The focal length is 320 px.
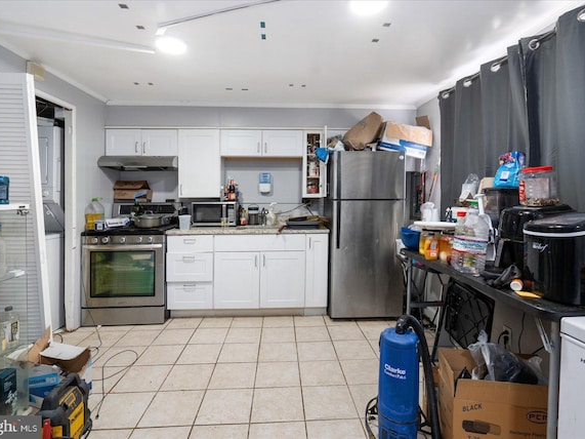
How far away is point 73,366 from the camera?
2.02m

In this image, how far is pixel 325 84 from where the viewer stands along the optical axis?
3198mm

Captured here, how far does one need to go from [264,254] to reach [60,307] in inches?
82.4

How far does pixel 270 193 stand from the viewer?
4.10 m

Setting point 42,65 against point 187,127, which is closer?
point 42,65

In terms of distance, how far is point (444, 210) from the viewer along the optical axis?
2.91m

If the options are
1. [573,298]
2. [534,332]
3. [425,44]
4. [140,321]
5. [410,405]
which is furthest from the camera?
[140,321]

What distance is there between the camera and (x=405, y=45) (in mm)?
2366

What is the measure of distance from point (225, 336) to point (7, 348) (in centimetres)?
162

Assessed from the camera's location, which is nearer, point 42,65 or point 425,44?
point 425,44

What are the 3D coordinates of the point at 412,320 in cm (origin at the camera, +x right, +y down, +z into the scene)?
(63, 53, 165)

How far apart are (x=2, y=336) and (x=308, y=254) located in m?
2.50

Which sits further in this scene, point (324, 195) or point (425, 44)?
point (324, 195)

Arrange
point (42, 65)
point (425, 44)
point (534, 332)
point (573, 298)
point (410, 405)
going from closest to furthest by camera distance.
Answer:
point (573, 298) → point (410, 405) → point (534, 332) → point (425, 44) → point (42, 65)

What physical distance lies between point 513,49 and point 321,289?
8.69ft

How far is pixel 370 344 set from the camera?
2.89 metres

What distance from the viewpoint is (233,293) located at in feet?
11.5

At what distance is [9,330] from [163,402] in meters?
1.00

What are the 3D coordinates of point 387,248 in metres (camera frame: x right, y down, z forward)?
(1.03, 0.31, 3.40)

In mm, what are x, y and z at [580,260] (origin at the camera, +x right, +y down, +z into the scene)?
(1054, 148, 1140)

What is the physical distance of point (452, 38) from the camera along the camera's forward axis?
224 cm

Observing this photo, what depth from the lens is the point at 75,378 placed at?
69.2 inches

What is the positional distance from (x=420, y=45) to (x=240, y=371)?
9.24ft
